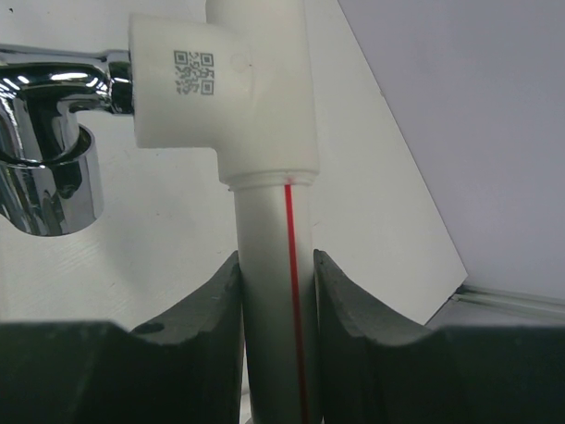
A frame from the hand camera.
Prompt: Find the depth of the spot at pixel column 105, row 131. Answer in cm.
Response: It's roughly 44.0cm from the lens.

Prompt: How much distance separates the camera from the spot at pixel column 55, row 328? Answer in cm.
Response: I'd say 3.5cm.

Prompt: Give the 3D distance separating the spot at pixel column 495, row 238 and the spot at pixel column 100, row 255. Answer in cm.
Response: About 63.0cm, straight-line.

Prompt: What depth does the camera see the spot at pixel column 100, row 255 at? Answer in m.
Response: Roughly 0.427m.

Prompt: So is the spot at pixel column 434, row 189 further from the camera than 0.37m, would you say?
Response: Yep.

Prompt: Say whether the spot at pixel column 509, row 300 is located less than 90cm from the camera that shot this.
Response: Yep.

